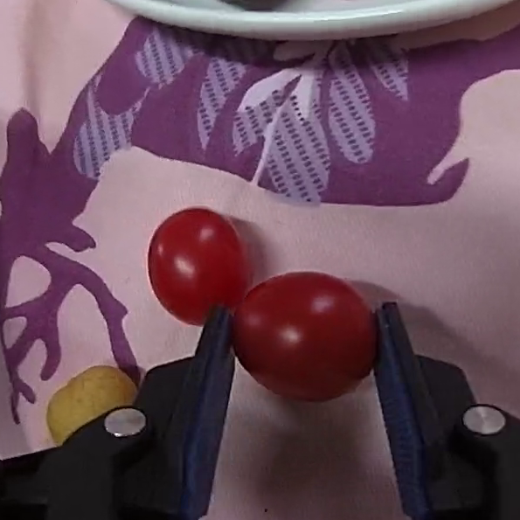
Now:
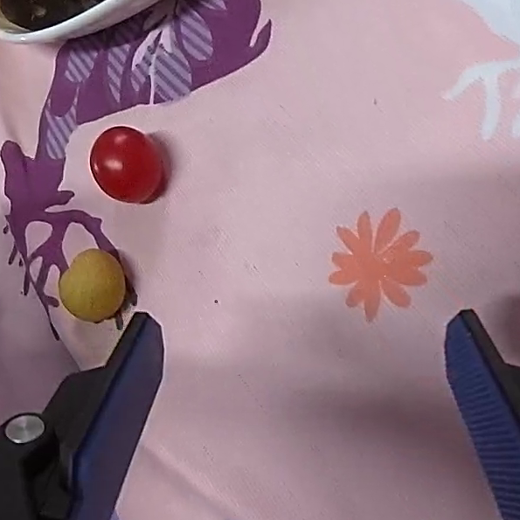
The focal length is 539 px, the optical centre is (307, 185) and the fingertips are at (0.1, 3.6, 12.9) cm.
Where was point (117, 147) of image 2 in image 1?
[198, 244]
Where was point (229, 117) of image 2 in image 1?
[367, 269]
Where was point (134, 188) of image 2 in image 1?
[200, 307]
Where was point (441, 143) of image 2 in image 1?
out of view
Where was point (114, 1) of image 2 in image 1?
[259, 17]
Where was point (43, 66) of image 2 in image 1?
[105, 24]
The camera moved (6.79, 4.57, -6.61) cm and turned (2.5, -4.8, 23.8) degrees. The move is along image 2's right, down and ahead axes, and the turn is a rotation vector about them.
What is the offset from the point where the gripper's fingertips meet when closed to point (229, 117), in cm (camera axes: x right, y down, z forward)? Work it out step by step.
Match in image 1: (367, 269)
Lens distortion: small
With the camera's turn undone = (367, 269) rotated by (-2.5, 4.8, -23.8) degrees = (447, 253)
Disparity in x = 447 − 229 = 218 px
Pixels from centre = 447 − 307 = 140 px
Depth = (focal length × move right − pixels from centre × move ahead) / disparity = (539 × 6.79 − 140 × (-6.61)) / 218 = (3659.81 − (-925.4)) / 218 = 4585.21 / 218 = 21.0 cm
Right of the camera = (x − centre x) × depth / focal length = (229 − 307) × 21.0 / 539 = -3.0 cm
Down from the camera = (y − centre y) × depth / focal length = (117 − 185) × 21.0 / 539 = -2.6 cm
Offset = (right, down, depth) − fingertips = (-3.0, -2.6, 21.0) − (0.1, 3.6, 12.9) = (-3.1, -6.2, 8.1) cm
Between the fingers? no
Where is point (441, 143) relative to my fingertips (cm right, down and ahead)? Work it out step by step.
Match in image 1: out of view, so can't triangulate
Estimated depth ≈ 16.9 cm
Right of the camera = (x − centre x) × depth / focal length = (441 − 307) × 16.9 / 539 = 4.2 cm
Down from the camera = (y − centre y) × depth / focal length = (143 − 185) × 16.9 / 539 = -1.3 cm
Offset = (right, down, depth) − fingertips = (4.2, -1.3, 16.9) − (0.1, 3.6, 12.9) = (4.1, -4.9, 4.0) cm
Between the fingers? no
